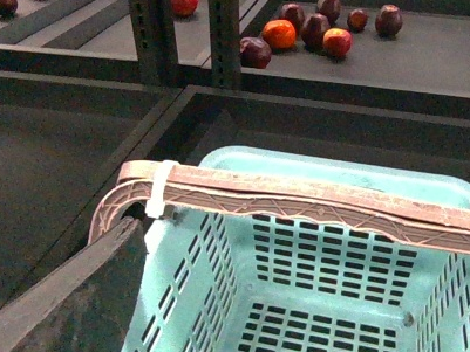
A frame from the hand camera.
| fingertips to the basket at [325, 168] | 387 mm |
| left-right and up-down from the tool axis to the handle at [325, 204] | right 13 mm and down 103 mm |
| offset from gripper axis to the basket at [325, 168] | right 30 mm and down 207 mm |
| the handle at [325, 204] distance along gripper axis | 138 mm |
